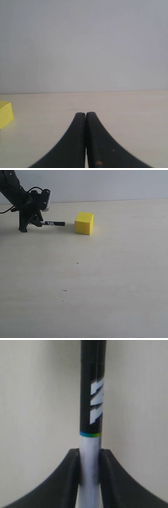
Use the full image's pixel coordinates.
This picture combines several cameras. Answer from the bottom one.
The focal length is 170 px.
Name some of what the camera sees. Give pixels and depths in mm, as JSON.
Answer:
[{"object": "marker", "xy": [90, 402], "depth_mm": 93}]

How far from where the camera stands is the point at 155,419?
0.137 meters

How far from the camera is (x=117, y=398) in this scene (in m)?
0.146

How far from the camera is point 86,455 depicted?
0.102 m

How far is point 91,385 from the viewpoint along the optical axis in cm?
9.1

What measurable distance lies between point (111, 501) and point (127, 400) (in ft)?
0.296

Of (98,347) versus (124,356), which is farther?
(124,356)

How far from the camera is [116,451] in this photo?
15.5 centimetres

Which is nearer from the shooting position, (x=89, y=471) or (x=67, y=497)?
(x=67, y=497)

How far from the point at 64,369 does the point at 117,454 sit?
9.1 cm

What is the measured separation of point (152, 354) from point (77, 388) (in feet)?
0.223

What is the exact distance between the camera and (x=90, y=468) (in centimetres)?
10.3

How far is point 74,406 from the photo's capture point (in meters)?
0.162

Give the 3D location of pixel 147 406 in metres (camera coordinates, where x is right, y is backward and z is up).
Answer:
(0.051, -0.138, 0.014)

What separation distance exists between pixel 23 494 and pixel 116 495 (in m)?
0.173

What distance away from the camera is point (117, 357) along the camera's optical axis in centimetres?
13.8

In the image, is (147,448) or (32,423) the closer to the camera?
(147,448)

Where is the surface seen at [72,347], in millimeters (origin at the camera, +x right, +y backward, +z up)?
(-10, -151, 68)
